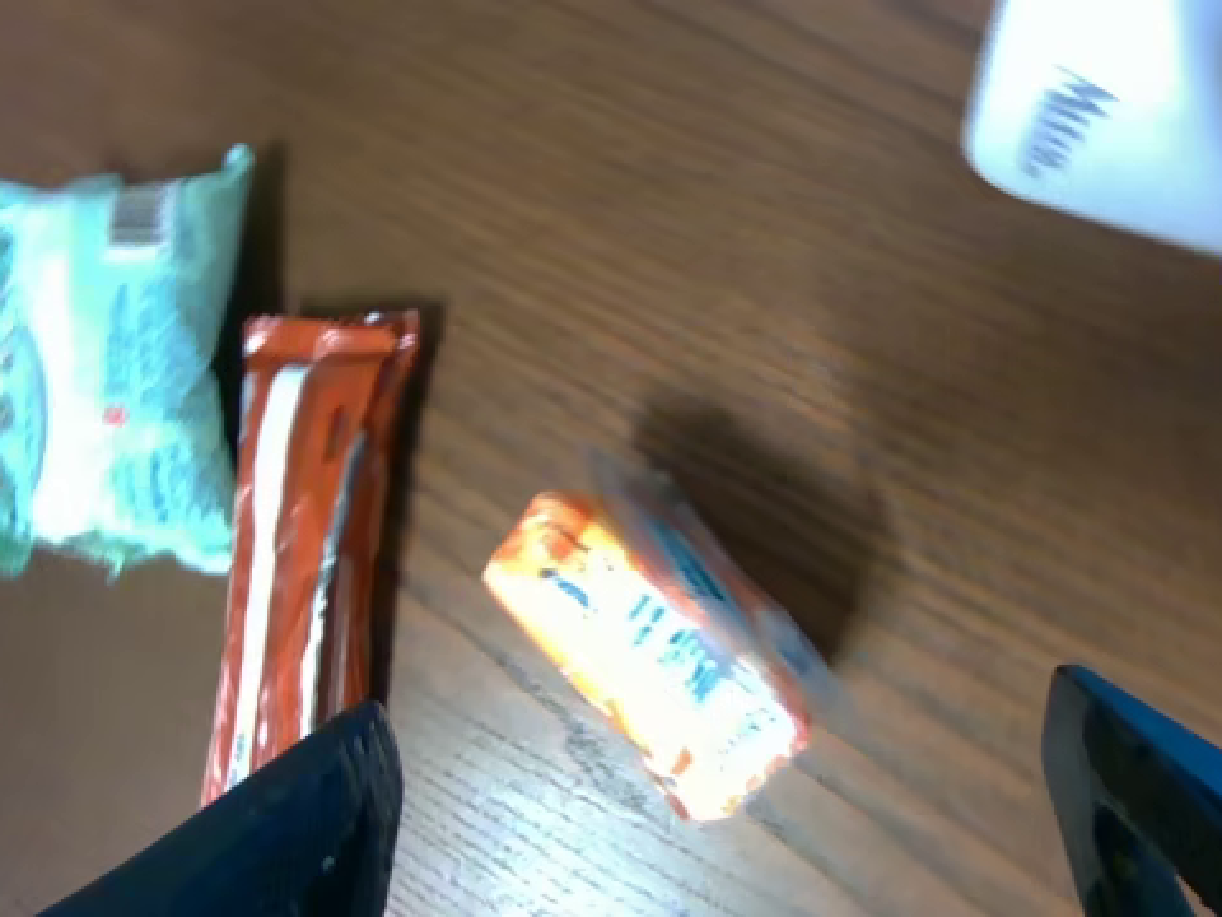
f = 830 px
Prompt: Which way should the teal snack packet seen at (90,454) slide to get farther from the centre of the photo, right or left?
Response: left

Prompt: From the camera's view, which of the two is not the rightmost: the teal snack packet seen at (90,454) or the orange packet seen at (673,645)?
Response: the teal snack packet

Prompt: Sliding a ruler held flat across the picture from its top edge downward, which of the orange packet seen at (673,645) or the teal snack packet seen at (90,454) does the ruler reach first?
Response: the teal snack packet

